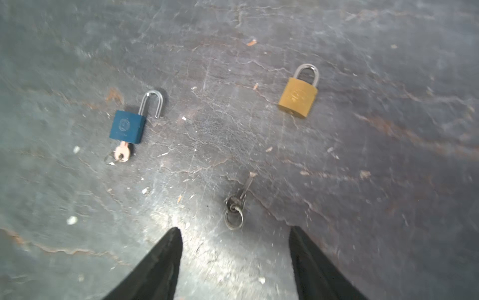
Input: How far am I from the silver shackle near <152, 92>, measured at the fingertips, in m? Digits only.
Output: 0.134
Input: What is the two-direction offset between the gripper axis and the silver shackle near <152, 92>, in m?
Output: left 0.074, then up 0.058
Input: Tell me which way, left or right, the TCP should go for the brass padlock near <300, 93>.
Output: right
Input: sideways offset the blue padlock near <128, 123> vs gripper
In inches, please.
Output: left 3.6
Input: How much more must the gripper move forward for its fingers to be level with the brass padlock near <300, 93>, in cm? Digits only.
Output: 7.6
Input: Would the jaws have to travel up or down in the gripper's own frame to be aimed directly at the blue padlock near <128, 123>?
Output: up
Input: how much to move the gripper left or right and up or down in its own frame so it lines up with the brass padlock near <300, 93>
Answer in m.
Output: right 0.054, then up 0.061
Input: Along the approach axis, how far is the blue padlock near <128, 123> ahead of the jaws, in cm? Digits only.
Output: 7.8
